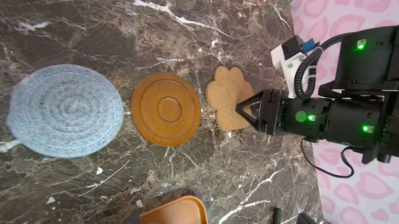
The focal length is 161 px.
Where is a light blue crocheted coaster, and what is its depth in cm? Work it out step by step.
Pixel: (65, 110)
Opposite edges: (57, 157), (75, 65)
Apparent size = √((75 - 57)² + (157 - 65)²) = 94 px
Actual size ≈ 10.7 cm
Distance from the camera = focal length · actual size / apparent size = 161 · 10.7 / 94 = 18.3 cm
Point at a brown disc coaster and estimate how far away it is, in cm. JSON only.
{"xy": [165, 109], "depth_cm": 25.5}
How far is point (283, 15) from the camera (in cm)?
45.0
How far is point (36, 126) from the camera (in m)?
0.179
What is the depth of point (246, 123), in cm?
34.3
